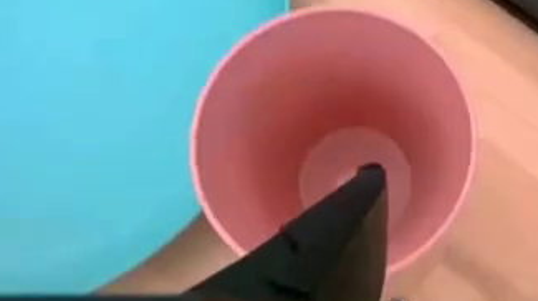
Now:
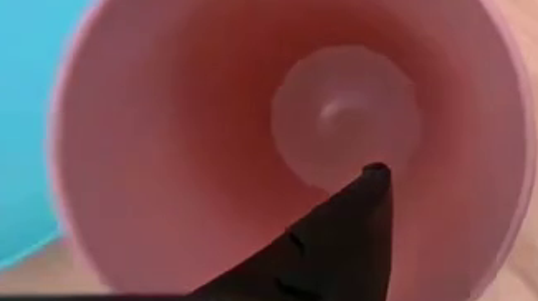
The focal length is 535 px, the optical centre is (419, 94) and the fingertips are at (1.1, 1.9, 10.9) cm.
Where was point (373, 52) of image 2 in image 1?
[375, 130]
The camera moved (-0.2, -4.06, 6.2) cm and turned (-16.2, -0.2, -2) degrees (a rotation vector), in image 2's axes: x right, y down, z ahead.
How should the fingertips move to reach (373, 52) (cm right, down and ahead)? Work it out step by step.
Same point in image 1: (375, 130)
Lens distortion: small
Without the rotation = (375, 130) rotated by (16.2, 0.2, 2) degrees = (377, -25)
Parallax in y = -25 - 52 = -77 px
Pixels from centre = -25 - 94 = -119 px
Depth = (focal length * move down - pixels from centre * move ahead) / parallax = (535 * (-4.06) - (-119) * 6.2) / (-77) = (-2172.1 - (-737.8)) / (-77) = -1434.3 / (-77) = 18.6 cm
Right of the camera = (x - centre x) * depth / focal length = (373 - 419) * 18.6 / 535 = -1.6 cm
Down from the camera = (y - centre y) * depth / focal length = (52 - 94) * 18.6 / 535 = -1.5 cm
From the fingertips = (right, down, depth) - fingertips = (-1.6, -1.5, 18.6) - (1.1, 1.9, 10.9) = (-2.7, -3.4, 7.7) cm
Between the fingers? no
